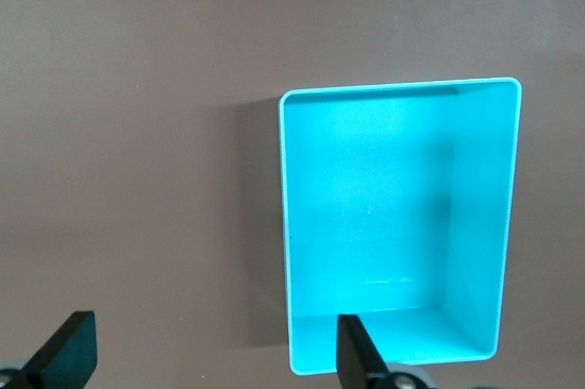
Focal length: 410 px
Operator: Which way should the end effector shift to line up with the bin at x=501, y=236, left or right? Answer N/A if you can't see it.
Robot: right
